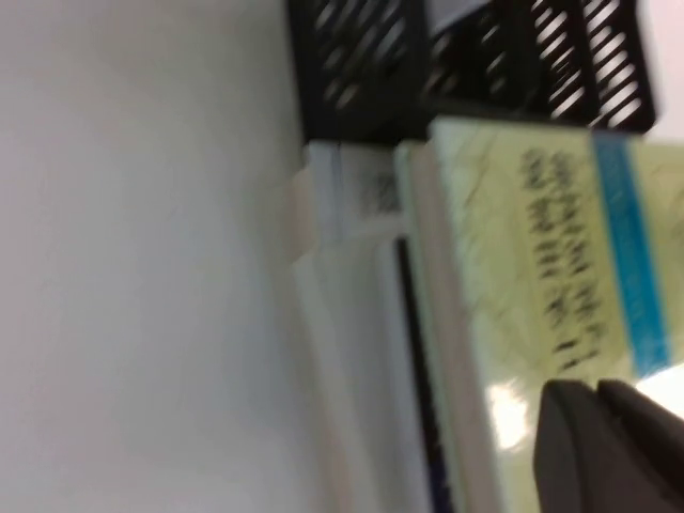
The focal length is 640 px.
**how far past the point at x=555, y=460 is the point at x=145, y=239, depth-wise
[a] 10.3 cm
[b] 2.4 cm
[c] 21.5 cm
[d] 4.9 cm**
c

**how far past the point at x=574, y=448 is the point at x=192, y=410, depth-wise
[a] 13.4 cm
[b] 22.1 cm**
b

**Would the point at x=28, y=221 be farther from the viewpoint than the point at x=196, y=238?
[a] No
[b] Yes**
a

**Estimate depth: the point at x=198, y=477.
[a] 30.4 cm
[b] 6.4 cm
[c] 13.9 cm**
a

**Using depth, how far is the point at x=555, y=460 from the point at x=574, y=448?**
1.4 cm

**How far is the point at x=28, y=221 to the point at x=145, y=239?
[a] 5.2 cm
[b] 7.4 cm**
a

